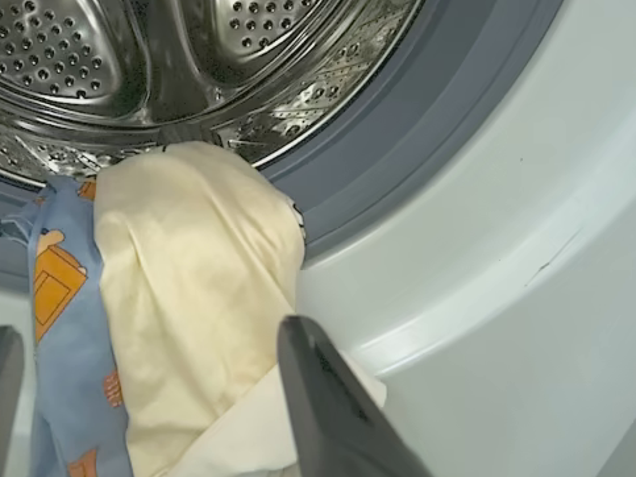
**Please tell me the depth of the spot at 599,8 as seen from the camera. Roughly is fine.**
26 cm.

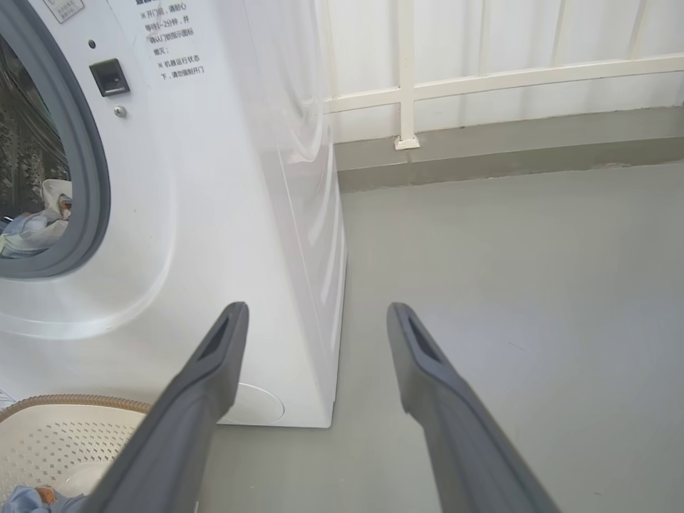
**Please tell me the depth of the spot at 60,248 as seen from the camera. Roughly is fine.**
30 cm.

